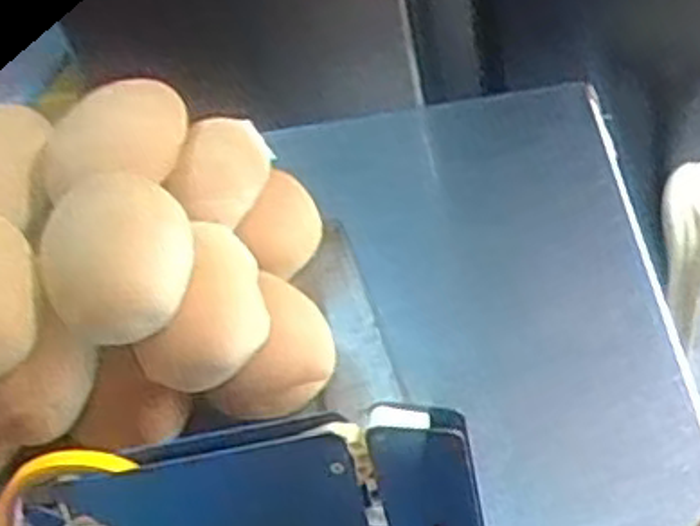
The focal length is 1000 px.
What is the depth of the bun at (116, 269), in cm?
60.0
